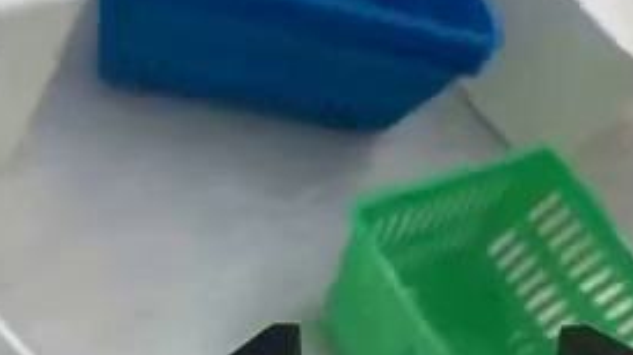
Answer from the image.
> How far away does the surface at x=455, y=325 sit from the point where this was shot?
29.5 cm
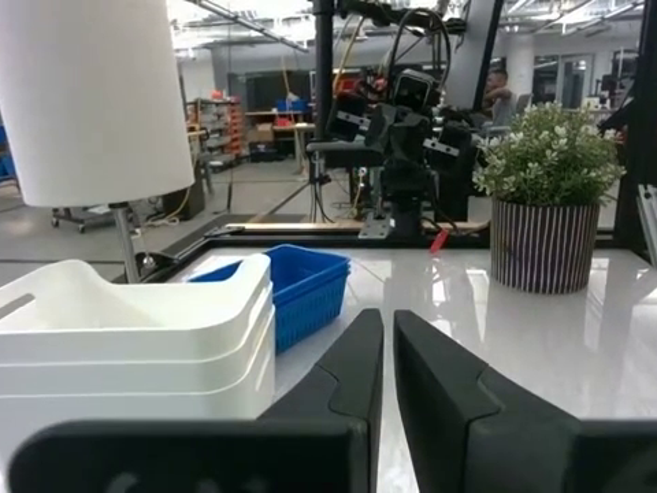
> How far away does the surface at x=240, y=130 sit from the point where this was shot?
434.8 cm
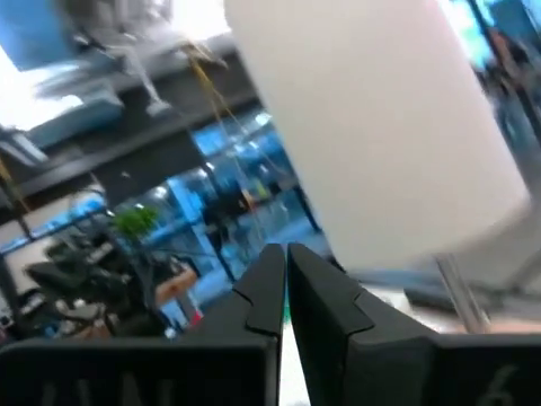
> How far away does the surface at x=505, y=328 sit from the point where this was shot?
36.4 cm
